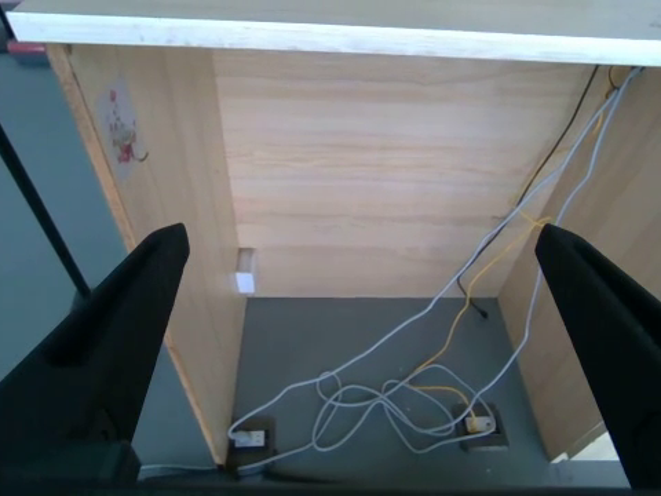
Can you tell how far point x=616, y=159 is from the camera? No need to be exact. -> approx. 89 cm
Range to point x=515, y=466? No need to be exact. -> approx. 109 cm
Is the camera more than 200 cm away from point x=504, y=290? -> no
